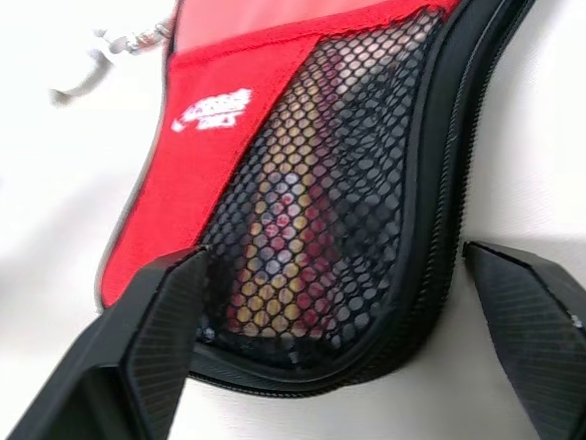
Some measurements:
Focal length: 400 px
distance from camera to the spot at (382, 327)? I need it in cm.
about 8.5cm

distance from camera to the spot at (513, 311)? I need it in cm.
about 8.0cm

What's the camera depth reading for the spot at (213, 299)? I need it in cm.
about 11.1cm

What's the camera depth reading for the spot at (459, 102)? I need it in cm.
about 9.9cm

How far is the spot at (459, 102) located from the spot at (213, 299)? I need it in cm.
about 8.3cm

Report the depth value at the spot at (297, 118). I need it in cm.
about 12.2cm

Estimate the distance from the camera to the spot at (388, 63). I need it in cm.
about 11.3cm

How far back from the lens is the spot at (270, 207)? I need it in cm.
about 11.3cm

